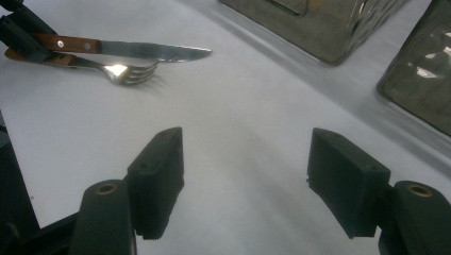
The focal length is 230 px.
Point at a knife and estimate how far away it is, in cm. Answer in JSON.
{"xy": [165, 53], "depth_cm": 21.8}
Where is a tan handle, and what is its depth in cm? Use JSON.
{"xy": [55, 43], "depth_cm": 21.4}
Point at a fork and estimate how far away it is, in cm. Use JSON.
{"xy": [126, 75], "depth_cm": 21.5}
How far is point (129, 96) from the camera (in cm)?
20.5
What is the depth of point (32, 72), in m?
0.243
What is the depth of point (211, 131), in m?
0.176
